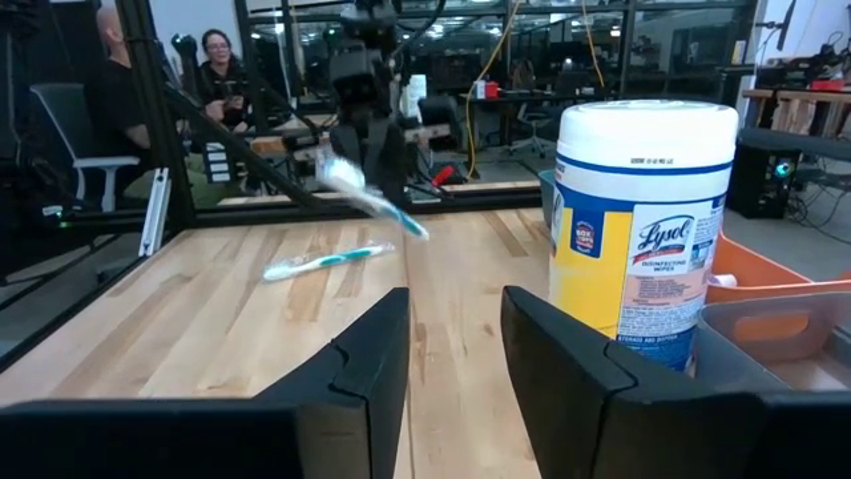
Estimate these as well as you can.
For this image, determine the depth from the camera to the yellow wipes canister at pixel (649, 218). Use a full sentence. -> The camera is 192 mm from the yellow wipes canister at pixel (649, 218).
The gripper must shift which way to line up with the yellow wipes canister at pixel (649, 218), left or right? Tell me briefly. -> Right, I think.
